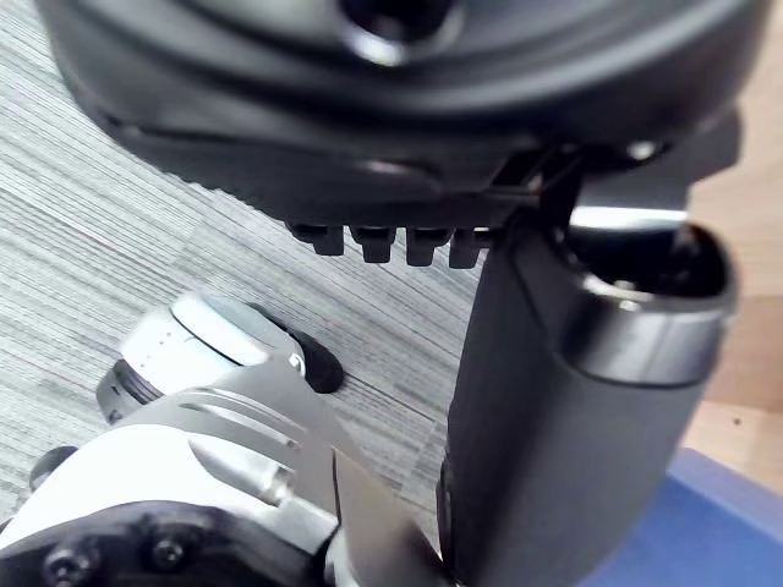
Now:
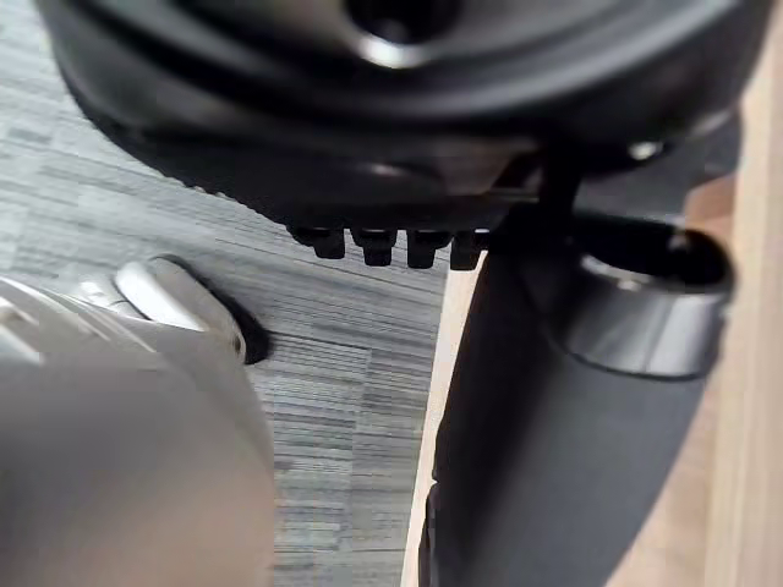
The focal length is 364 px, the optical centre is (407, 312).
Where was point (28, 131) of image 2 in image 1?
hidden
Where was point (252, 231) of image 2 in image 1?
[374, 290]
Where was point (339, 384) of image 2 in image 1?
[397, 445]
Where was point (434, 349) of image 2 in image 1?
hidden
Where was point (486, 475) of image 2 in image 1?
on the gripper
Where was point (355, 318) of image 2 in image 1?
[431, 390]
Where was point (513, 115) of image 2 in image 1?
on the gripper
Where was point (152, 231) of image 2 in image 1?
[295, 267]
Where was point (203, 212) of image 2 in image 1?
[341, 262]
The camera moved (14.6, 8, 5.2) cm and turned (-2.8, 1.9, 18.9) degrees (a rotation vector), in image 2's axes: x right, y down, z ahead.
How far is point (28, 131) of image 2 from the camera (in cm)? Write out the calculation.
Same point in image 1: hidden, so can't triangulate
Depth by eye ≈ 46.8 cm
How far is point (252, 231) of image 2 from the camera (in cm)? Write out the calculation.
Same point in image 1: (374, 290)
Lens distortion: small
With the camera's turn undone = (374, 290) rotated by (2.8, -1.9, -18.9) degrees = (354, 286)
Disparity in x = 354 - 252 = 102 px
Pixels from centre = 354 - 407 = -53 px
Depth = (focal length × move right - pixels from centre × move ahead) / disparity = (364 × 14.6 - (-53) × 5.2) / 102 = (5314.4 - (-275.6)) / 102 = 5590 / 102 = 54.8 cm
